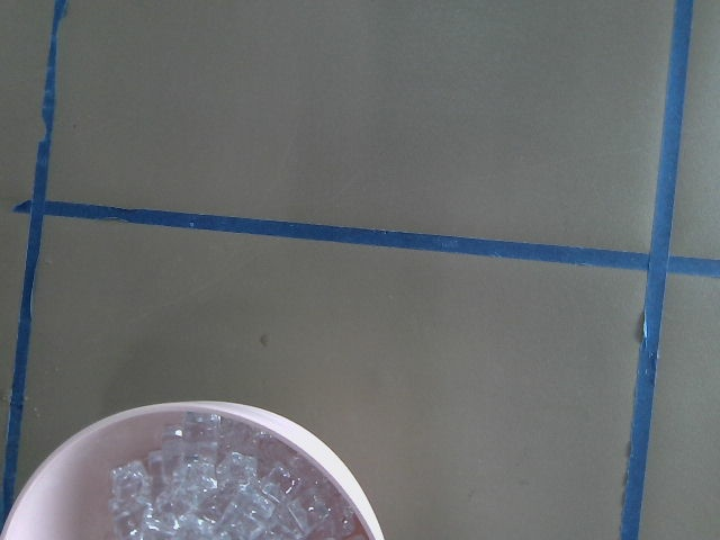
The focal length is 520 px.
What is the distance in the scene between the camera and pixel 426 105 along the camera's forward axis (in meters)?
0.325

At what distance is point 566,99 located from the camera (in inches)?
12.38

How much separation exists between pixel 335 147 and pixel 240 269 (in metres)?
0.100

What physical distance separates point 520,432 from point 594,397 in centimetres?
4.9

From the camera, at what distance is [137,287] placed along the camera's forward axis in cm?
34.9

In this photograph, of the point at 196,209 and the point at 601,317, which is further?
the point at 196,209

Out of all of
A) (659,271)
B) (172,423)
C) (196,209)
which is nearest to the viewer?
(172,423)

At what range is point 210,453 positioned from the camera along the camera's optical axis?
29.6 centimetres

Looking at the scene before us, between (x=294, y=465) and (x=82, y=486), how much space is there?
4.65 inches

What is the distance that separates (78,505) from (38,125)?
25.1 cm

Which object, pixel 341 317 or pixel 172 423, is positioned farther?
pixel 341 317

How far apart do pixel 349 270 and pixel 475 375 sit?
10.1cm

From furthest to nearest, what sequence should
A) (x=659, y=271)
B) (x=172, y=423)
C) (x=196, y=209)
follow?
(x=196, y=209) → (x=659, y=271) → (x=172, y=423)

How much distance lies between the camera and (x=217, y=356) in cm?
34.1

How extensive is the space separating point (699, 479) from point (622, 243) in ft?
0.474

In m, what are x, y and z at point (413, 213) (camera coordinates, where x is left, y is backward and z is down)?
(-0.033, -0.326, -0.035)

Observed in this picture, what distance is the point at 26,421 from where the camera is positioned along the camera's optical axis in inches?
14.12

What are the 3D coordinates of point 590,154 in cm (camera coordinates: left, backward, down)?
(-13.7, -31.2, -6.8)

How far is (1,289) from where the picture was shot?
0.362 metres

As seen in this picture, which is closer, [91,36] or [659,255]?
[659,255]

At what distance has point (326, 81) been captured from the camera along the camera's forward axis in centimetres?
33.4

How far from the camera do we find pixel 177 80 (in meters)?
0.347

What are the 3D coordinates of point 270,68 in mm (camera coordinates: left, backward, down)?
(59, -339, -131)
